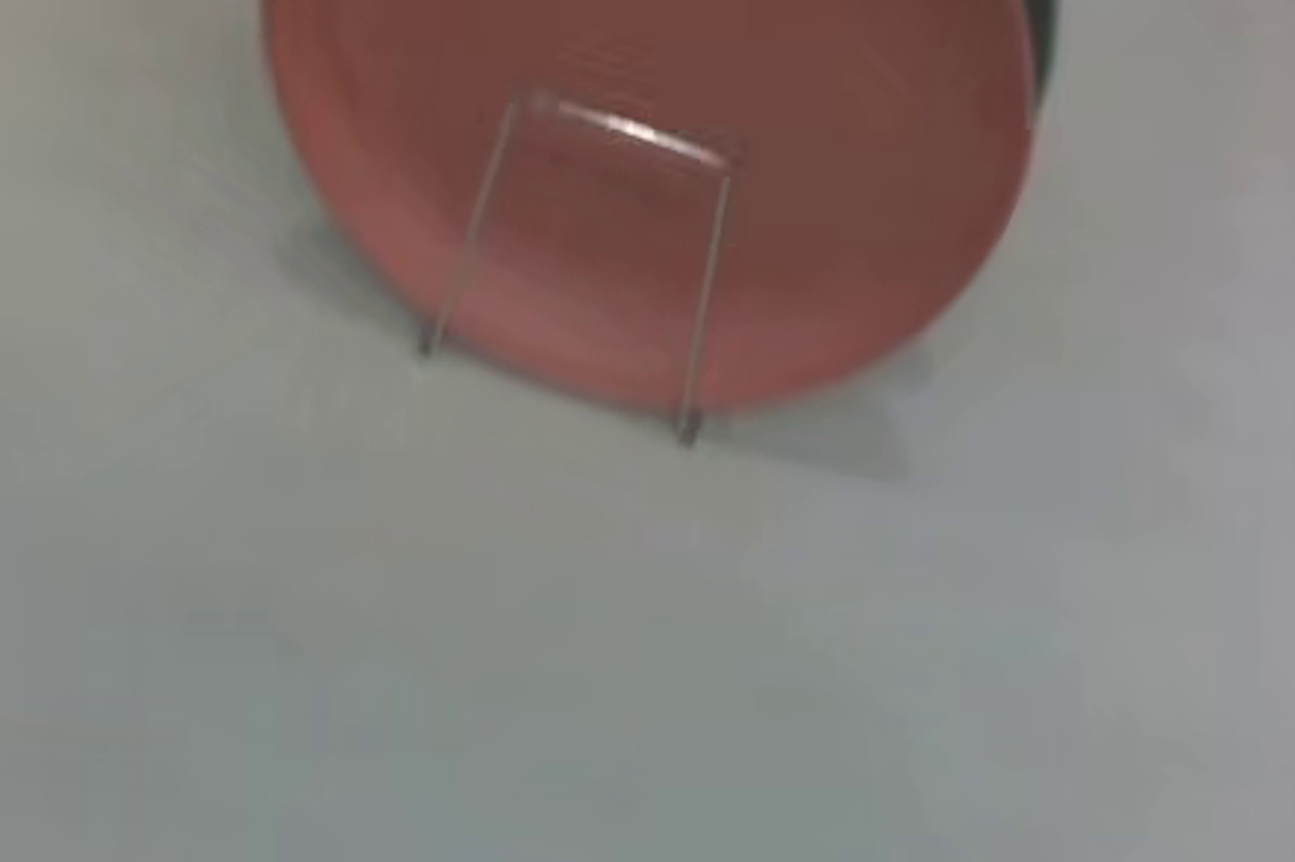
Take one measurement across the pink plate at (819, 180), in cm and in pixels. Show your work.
Actual size ≈ 20.2 cm
Edges: (316, 191), (1019, 191)
Size in pixels = 1019 - 316 = 703 px
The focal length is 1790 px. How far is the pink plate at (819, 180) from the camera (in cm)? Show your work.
Depth = focal length · actual size / size in pixels = 1790 · 20.2 / 703 = 51.4 cm
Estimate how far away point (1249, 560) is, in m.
0.541
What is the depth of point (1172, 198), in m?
0.616
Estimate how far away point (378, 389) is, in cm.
53.4
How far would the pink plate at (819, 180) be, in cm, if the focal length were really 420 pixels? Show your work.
Depth = focal length · actual size / size in pixels = 420 · 20.2 / 703 = 12.1 cm
